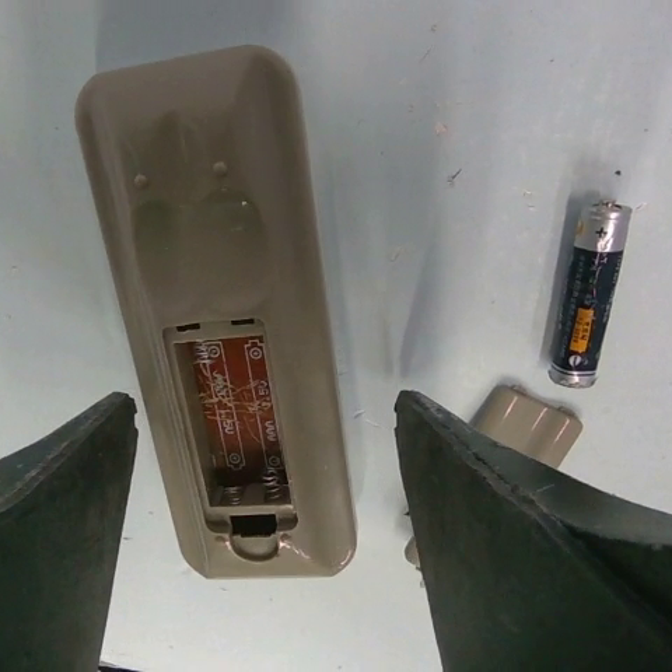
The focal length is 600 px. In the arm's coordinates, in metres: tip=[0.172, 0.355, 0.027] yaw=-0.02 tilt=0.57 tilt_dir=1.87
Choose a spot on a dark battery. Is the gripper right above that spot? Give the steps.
Dark battery: pixel (602, 224)
Where the gripper would land: (265, 407)
Gap right in the image: about 0.072 m
Gap up in the image: about 0.045 m
Image right, in the arm's axes = (cos(yaw), sin(yaw)) = (cos(-0.02), sin(-0.02)) = (1.000, -0.020)
Image up, in the arm's axes = (-sin(yaw), cos(yaw)) = (0.020, 1.000)
Move = gap right * image right + gap up * image up = 0.072 * (1.000, -0.020) + 0.045 * (0.020, 1.000) = (0.073, 0.044) m
Target = tip + move = (0.172, 0.355) + (0.073, 0.044) = (0.245, 0.399) m
Distance to move = sqrt(0.073^2 + 0.044^2) = 0.085 m
Lined up (within 0.02 m)? 0.085 >= 0.02, so no
